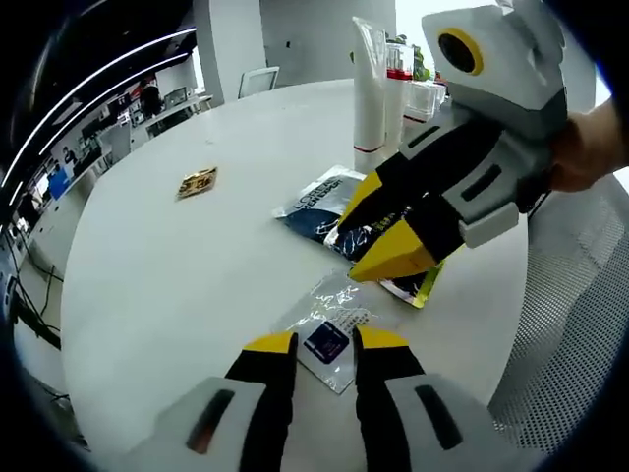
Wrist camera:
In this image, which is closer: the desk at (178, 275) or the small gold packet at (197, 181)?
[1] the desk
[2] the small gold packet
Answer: [1]
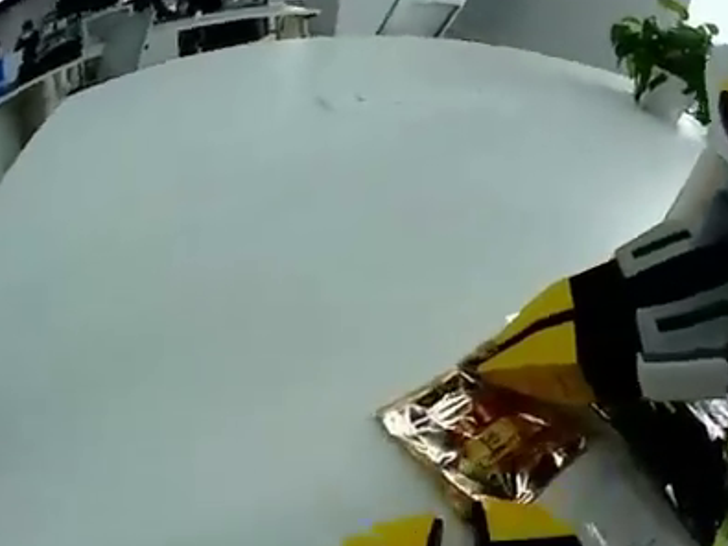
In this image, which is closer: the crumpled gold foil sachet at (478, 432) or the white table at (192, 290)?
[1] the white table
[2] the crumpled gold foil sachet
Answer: [2]
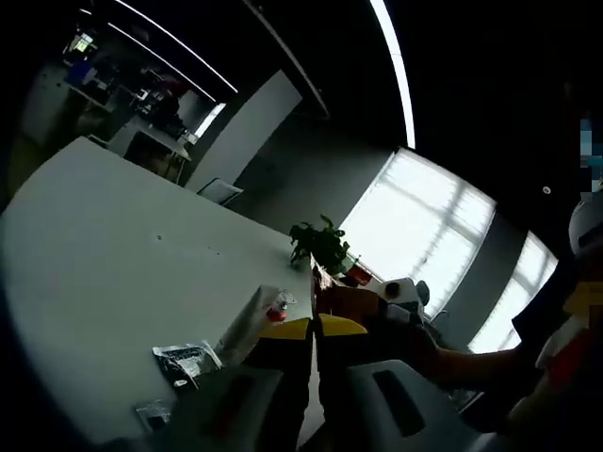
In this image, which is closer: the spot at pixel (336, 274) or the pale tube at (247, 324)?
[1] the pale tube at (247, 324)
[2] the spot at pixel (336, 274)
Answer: [1]
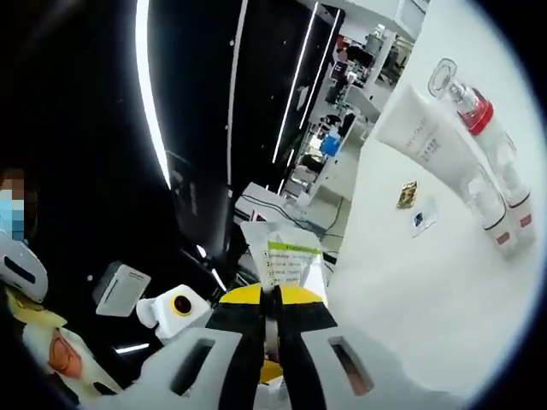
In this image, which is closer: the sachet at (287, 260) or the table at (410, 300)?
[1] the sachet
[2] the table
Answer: [1]
